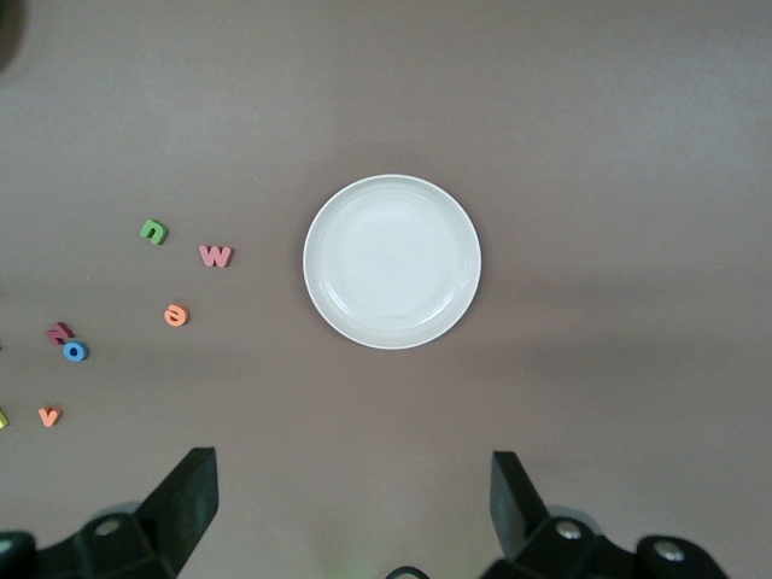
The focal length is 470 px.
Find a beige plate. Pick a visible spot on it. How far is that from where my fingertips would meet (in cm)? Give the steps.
Where the fingertips would meet: pixel (358, 461), depth ≈ 16.4 cm
Beige plate: pixel (391, 262), depth ≈ 54.3 cm
Ahead = object depth − fingertip depth = 54.3 − 16.4 = 37.9 cm
Right of the fingertips ≈ 1.4 cm
Down from the fingertips ≈ -9.3 cm
Distance = √(ahead² + right² + down²) = √(37.9² + 1.4² + (-9.3)²) = 39.0 cm
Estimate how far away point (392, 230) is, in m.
0.533
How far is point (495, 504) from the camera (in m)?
0.141
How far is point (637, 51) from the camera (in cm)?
49.1
